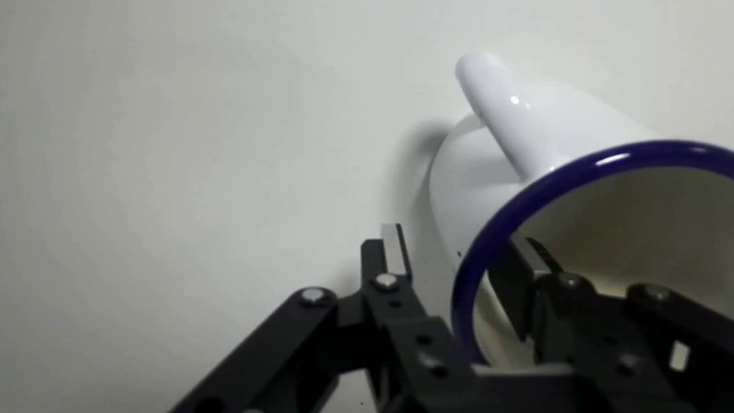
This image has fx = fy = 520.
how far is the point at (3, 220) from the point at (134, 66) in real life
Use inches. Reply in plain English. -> Straight-line distance, the point at (134, 66) to the point at (3, 220): 3.7 in.
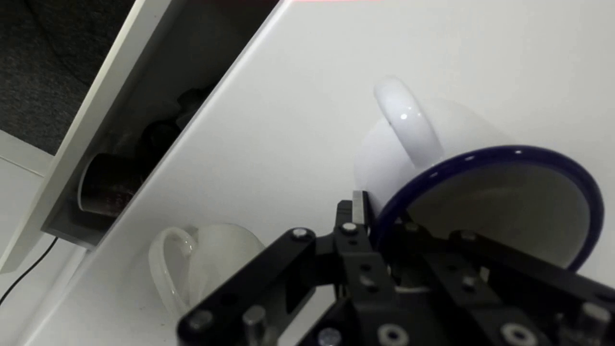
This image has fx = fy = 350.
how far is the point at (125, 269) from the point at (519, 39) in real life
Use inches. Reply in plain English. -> Straight-line distance, the point at (519, 39) to the point at (125, 269): 15.8 in.
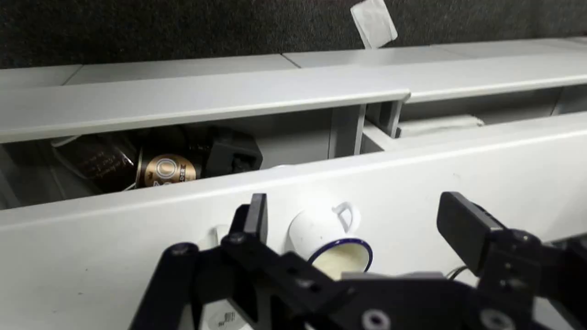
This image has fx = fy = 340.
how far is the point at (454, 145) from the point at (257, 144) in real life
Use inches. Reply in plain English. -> Straight-line distance, the point at (257, 144) to the point at (454, 145): 12.3 in.
